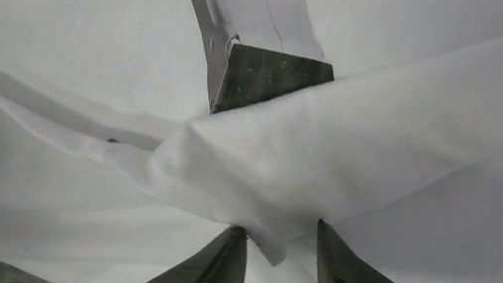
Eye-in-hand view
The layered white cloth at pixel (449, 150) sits 6.8cm from the gripper's fingertips.
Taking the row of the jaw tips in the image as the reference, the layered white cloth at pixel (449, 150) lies above it.
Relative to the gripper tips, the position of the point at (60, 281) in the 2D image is lower.
